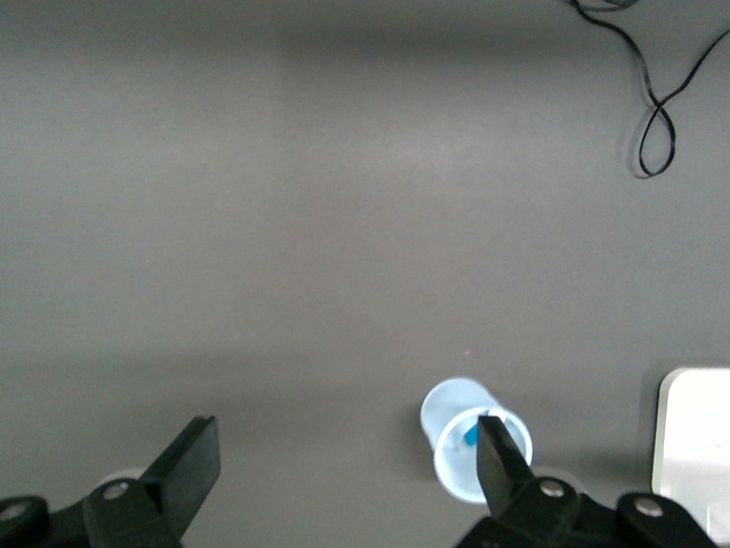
What's the distance to the spot at pixel (394,283) from the camera position in cm? 47.5 cm.
What's the distance to the spot at pixel (688,408) from the camera position in cm? 50.0 cm.
Find the depth of the spot at pixel (602,425). Give it in cm. 50.9 cm.
What's the camera depth reading for the spot at pixel (646,48) in cm? 46.5 cm.
the depth at the spot at pixel (187,114) in cm? 44.4 cm.
Is the spot at pixel (408,446) less than 35 cm out from the lens? No.
